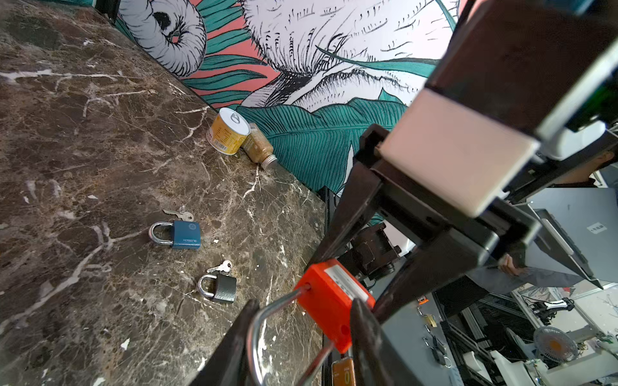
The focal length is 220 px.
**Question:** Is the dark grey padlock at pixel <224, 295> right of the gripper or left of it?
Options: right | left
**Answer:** left

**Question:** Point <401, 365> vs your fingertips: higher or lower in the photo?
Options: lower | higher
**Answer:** lower

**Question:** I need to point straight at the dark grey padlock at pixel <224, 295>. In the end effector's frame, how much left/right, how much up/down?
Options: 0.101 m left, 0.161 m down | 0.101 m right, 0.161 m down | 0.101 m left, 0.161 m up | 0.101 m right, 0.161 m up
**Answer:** 0.101 m left, 0.161 m down

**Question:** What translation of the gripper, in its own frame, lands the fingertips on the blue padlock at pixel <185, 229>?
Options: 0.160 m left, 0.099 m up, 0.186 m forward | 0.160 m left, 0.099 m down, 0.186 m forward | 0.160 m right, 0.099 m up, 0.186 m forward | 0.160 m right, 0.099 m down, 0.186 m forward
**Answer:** 0.160 m left, 0.099 m down, 0.186 m forward

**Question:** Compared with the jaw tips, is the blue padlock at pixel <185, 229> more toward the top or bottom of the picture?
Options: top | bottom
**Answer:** top

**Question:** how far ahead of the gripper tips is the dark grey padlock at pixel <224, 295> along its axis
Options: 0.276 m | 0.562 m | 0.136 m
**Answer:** 0.136 m

